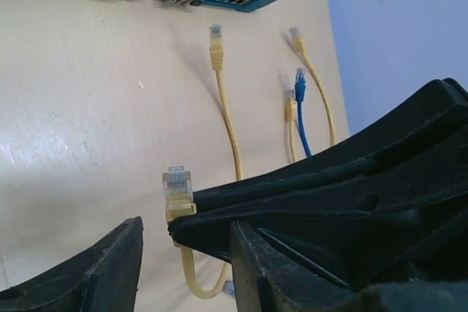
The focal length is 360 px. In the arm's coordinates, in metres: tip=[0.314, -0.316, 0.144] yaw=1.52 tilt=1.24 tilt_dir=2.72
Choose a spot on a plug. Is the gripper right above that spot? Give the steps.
Plug: pixel (177, 187)
Spot straight below the gripper: (49, 237)
Offset right in the picture ≈ -0.004 m
Offset up in the picture ≈ 0.017 m
Picture right, in the arm's axes = (cos(yaw), sin(yaw)) = (cos(1.52), sin(1.52)) = (0.051, 0.999)
Picture up, in the arm's axes = (-sin(yaw), cos(yaw)) = (-0.999, 0.051)
Move = offset right · picture right + offset up · picture up = -0.004 · (0.051, 0.999) + 0.017 · (-0.999, 0.051) = (-0.017, -0.003) m
Goal = tip + move = (0.314, -0.316) + (-0.017, -0.003) = (0.297, -0.319) m
Distance to move = √((-0.017)² + (-0.003)²) = 0.017 m
Lined up (within 0.02 m)? 0.017 < 0.02, so yes
